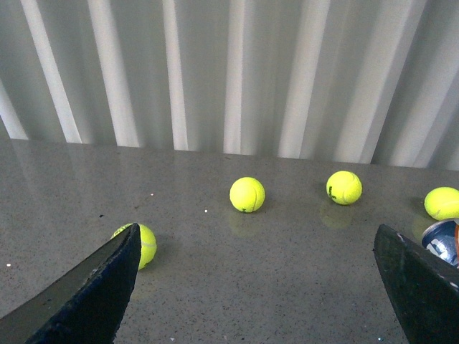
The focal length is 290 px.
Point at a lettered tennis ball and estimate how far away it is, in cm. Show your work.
Pixel: (247, 190)
Edges: (229, 194), (265, 194)
Size in the image = 265 − 229 = 36 px
Actual size ≈ 6.7 cm
Depth = focal length × actual size ÷ size in the image = 290 × 6.7 ÷ 36 = 54.0 cm
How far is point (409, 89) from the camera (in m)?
0.67
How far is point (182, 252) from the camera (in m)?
0.46
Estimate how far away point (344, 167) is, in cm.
74.4
